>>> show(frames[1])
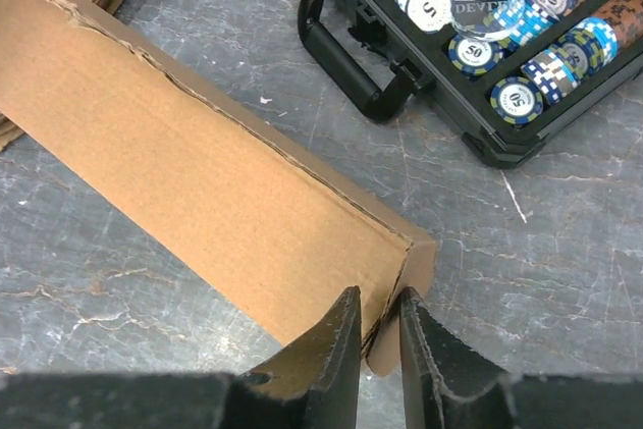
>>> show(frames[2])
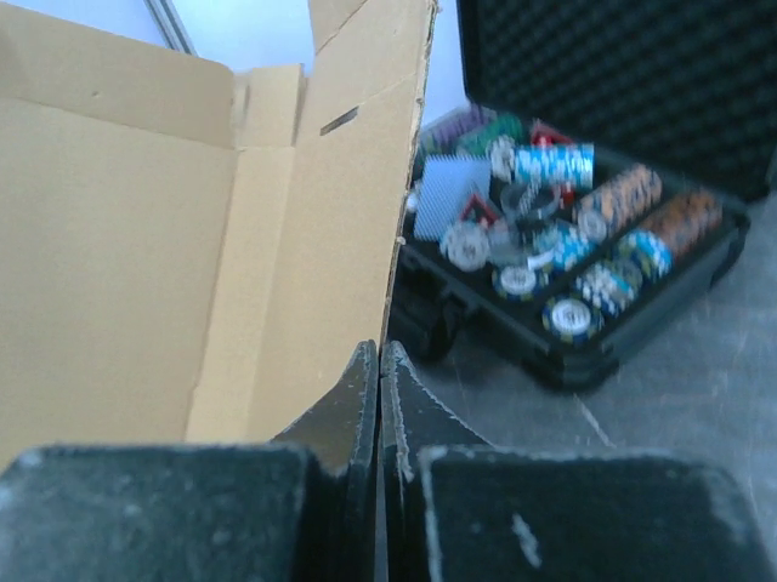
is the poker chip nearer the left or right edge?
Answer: right
